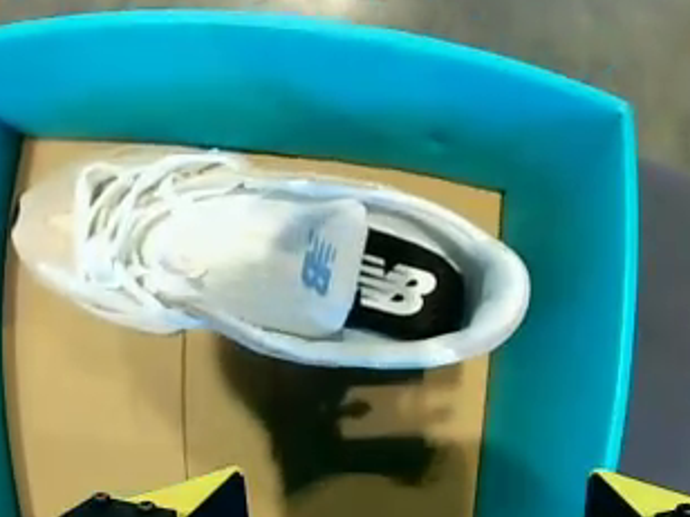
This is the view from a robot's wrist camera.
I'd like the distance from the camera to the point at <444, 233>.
23.9 cm

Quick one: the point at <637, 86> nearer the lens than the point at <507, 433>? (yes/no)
no

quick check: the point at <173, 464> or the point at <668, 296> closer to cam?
the point at <173, 464>

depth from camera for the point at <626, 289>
18.8 cm

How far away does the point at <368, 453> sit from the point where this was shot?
29.9 cm

